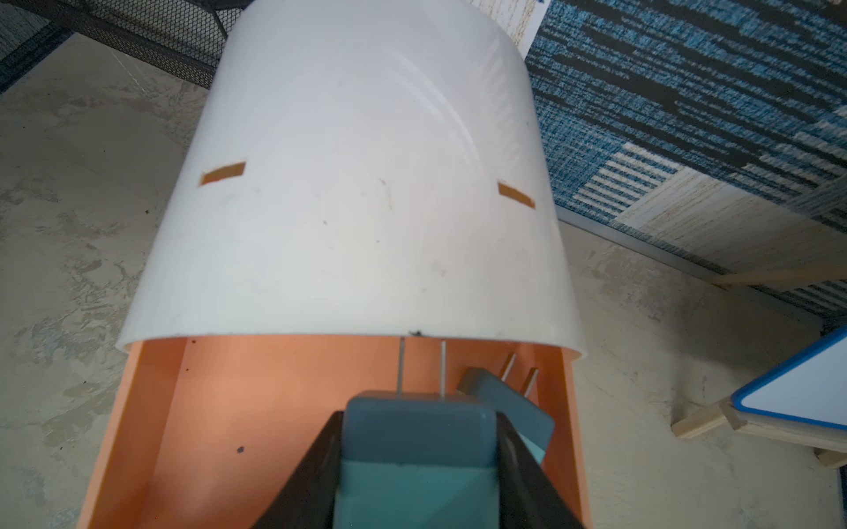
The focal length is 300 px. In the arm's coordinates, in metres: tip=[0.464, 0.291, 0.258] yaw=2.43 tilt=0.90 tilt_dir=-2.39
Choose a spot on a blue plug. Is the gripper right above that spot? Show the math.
Blue plug: at (414, 457)
Where the gripper would land: (420, 431)
Offset right in the picture: about -0.003 m
Offset up in the picture: about -0.005 m
Picture right, in the arm's axes = (cos(yaw), sin(yaw)) = (cos(2.43), sin(2.43)) = (-0.757, 0.653)
Picture up, in the arm's axes = (-sin(yaw), cos(yaw)) = (-0.653, -0.757)
Move = offset right * picture right + offset up * picture up = -0.003 * (-0.757, 0.653) + (-0.005) * (-0.653, -0.757) = (0.006, 0.002) m
Target = tip + move = (0.464, 0.291) + (0.006, 0.002) = (0.470, 0.293) m
Length of the move = sqrt(0.006^2 + 0.002^2) = 0.006 m
Lined up (within 0.02 m)? 0.006 < 0.02, so yes
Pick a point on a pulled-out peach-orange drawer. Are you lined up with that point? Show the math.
Pulled-out peach-orange drawer: at (256, 403)
Where the gripper would land: (420, 431)
Offset right in the picture: about -0.072 m
Offset up in the picture: about 0.007 m
Picture right, in the arm's axes = (cos(yaw), sin(yaw)) = (cos(2.43), sin(2.43)) = (-0.757, 0.653)
Picture up, in the arm's axes = (-sin(yaw), cos(yaw)) = (-0.653, -0.757)
Move = offset right * picture right + offset up * picture up = -0.072 * (-0.757, 0.653) + 0.007 * (-0.653, -0.757) = (0.050, -0.052) m
Target = tip + move = (0.464, 0.291) + (0.050, -0.052) = (0.514, 0.239) m
Length of the move = sqrt(0.050^2 + (-0.052)^2) = 0.072 m
Lined up (within 0.02 m)? 0.072 >= 0.02, so no
